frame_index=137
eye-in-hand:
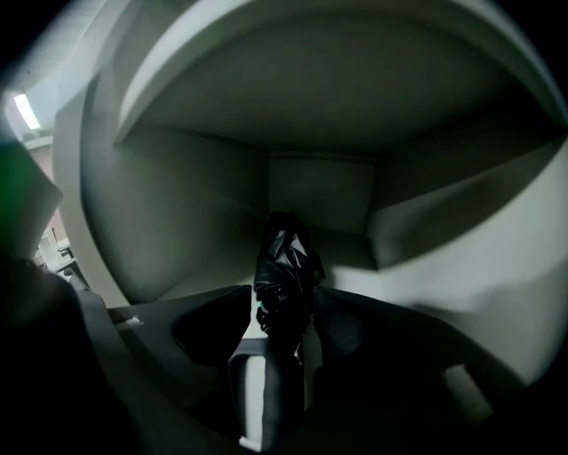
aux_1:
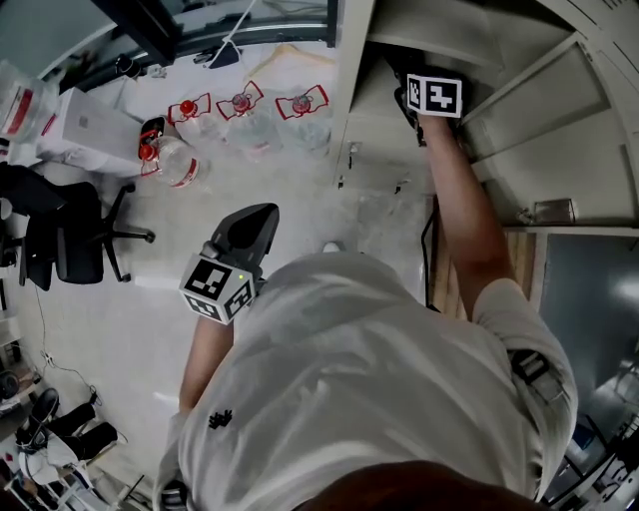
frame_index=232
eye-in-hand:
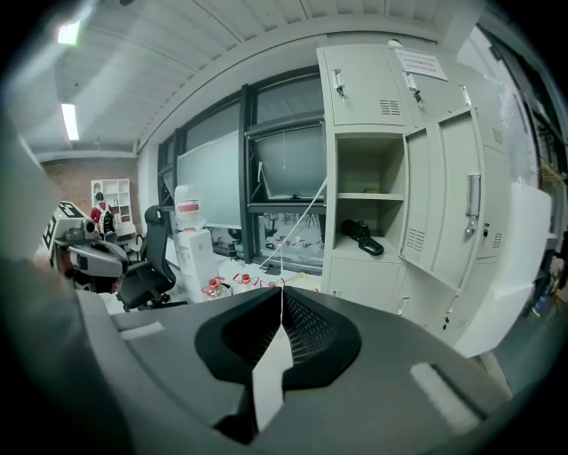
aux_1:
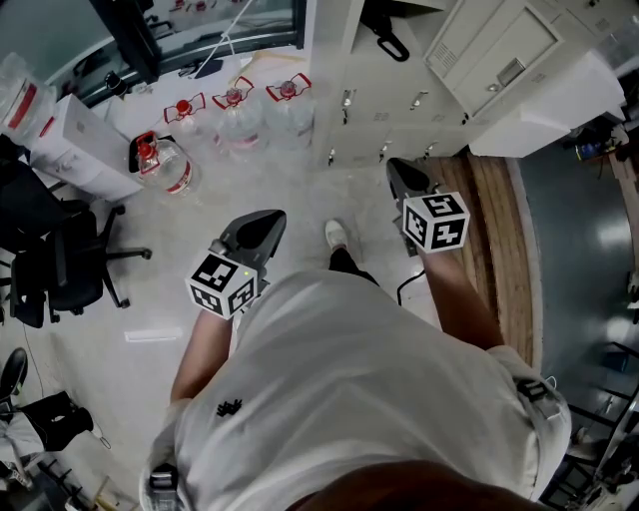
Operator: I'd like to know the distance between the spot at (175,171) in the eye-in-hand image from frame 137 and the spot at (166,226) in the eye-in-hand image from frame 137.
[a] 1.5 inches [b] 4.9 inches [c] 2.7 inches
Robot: [c] 2.7 inches
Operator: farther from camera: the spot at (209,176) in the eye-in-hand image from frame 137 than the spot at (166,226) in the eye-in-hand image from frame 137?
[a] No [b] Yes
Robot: [b] Yes
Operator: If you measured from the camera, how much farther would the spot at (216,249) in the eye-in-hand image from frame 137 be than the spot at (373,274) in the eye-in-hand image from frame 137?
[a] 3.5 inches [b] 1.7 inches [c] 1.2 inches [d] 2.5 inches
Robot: [c] 1.2 inches
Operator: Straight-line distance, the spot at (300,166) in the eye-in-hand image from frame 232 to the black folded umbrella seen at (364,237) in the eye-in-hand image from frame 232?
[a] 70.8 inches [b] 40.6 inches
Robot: [b] 40.6 inches
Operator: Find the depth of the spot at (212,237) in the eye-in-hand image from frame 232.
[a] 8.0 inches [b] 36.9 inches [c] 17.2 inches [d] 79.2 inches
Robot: [d] 79.2 inches
